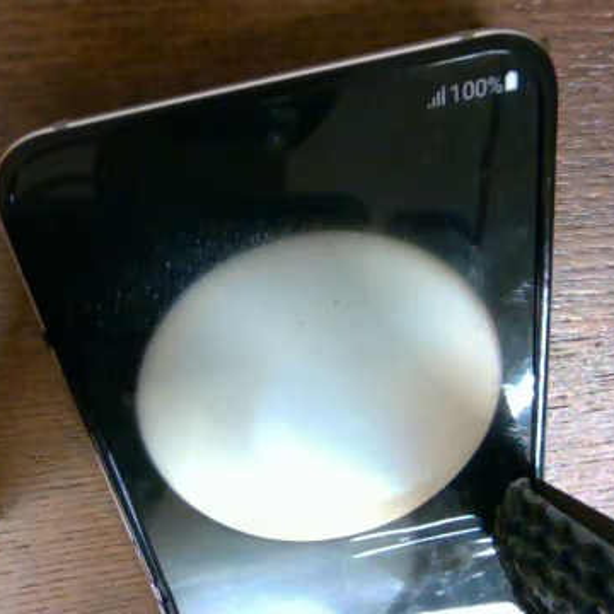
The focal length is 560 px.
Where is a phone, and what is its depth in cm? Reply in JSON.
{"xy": [388, 142], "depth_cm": 7.2}
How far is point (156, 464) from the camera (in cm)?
9.1
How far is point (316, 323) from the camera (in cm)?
8.2
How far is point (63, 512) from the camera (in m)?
0.100
